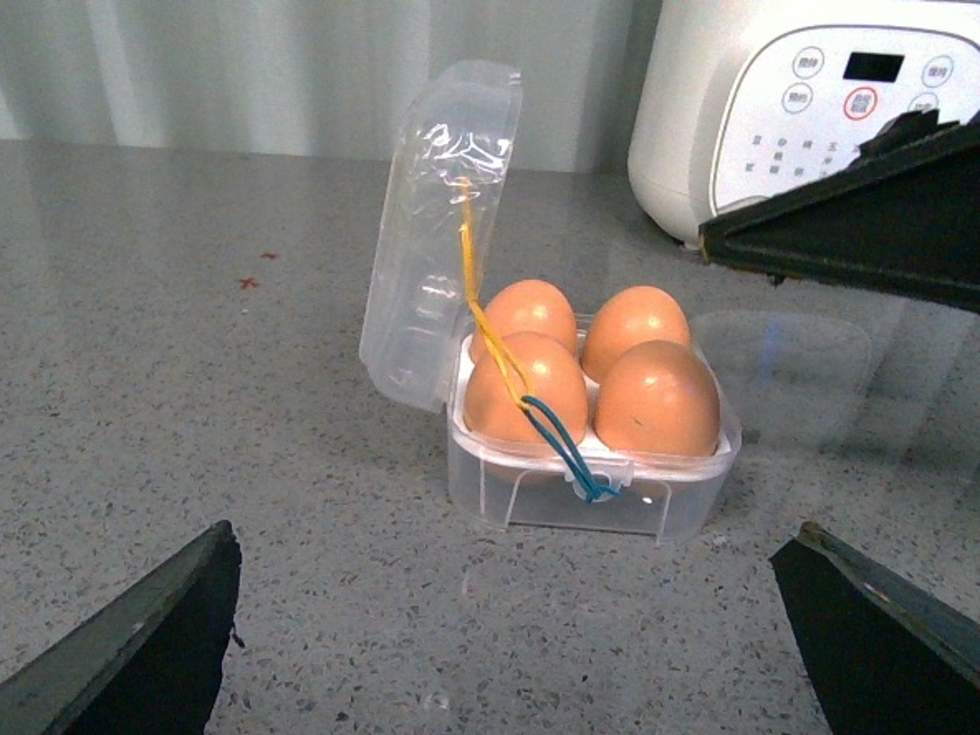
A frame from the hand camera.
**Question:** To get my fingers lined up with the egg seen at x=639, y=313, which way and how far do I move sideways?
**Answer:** 6.5 centimeters right

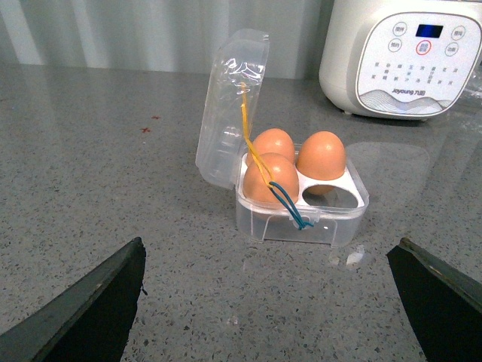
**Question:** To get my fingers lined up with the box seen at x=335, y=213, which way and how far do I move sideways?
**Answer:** 5.8 centimeters right

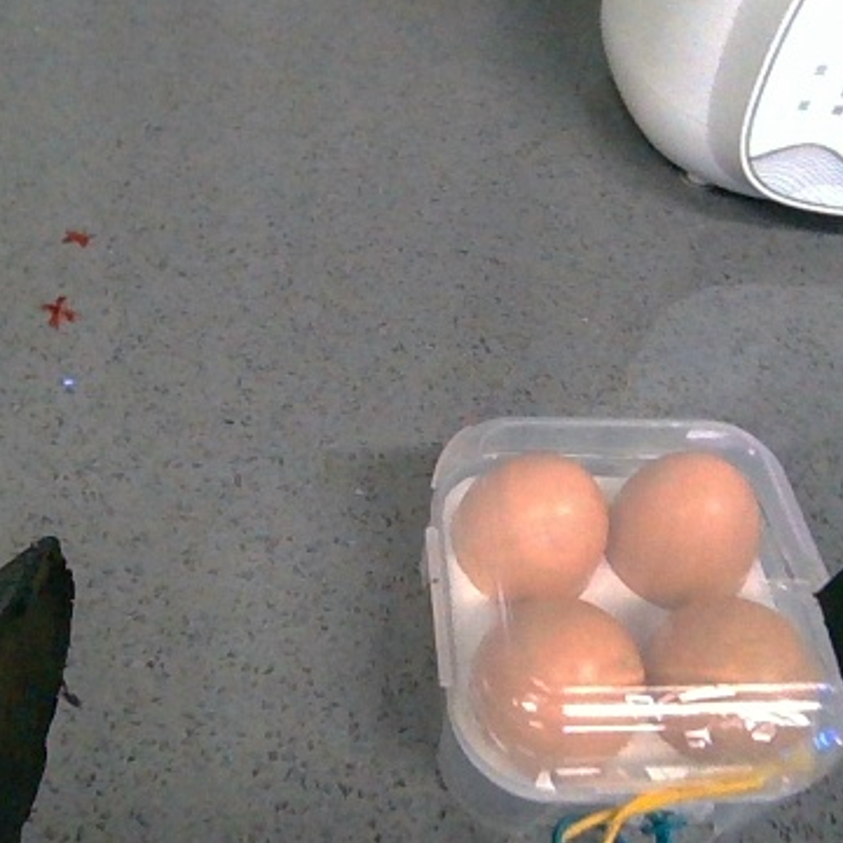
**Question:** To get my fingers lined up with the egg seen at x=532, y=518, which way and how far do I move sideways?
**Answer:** 3.5 centimeters right

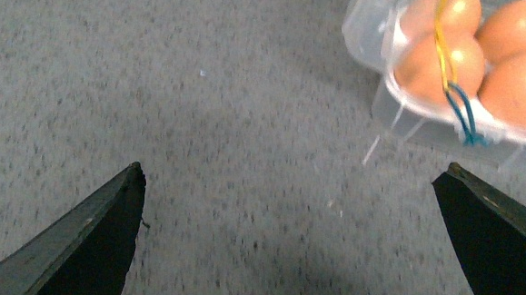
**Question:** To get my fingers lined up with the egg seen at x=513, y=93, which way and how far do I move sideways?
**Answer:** 11.6 centimeters right

